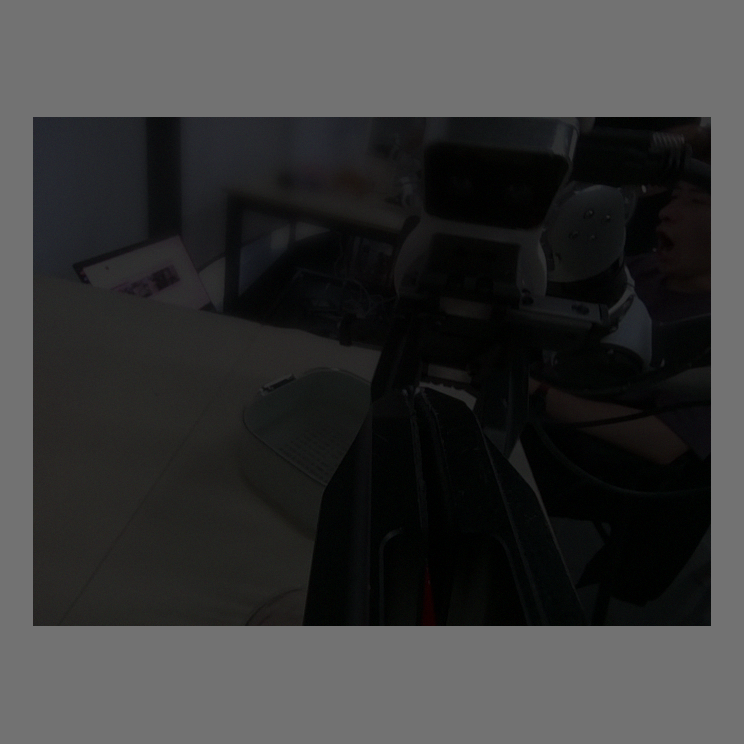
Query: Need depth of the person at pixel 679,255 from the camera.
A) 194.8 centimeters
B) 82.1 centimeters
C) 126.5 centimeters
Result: B
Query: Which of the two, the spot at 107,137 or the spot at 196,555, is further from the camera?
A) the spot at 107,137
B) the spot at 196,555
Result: A
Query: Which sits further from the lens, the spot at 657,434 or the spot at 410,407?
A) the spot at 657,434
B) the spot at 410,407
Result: A
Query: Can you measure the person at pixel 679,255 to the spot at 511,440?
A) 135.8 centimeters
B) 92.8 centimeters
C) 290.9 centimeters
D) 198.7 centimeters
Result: B
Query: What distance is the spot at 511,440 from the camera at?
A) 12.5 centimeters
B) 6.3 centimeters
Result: A
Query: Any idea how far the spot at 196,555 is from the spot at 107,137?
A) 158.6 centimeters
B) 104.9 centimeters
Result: B
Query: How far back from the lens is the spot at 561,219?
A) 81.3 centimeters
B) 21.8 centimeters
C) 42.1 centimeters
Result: B
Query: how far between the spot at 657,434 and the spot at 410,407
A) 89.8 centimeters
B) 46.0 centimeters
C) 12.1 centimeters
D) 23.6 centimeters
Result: A
